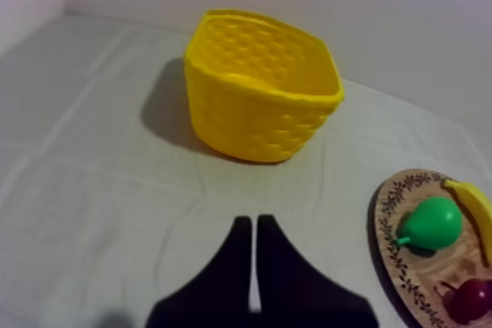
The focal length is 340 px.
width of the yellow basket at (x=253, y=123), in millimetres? It's about 176 millimetres across.
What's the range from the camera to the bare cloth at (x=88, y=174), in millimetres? The depth is 354 millimetres.
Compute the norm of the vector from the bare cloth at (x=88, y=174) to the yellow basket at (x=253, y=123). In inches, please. Roughly 7.8 inches in a straight line.
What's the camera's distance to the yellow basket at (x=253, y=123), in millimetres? The yellow basket at (x=253, y=123) sits about 375 millimetres away.
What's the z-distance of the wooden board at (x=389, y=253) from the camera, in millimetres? Depth: 364 millimetres.
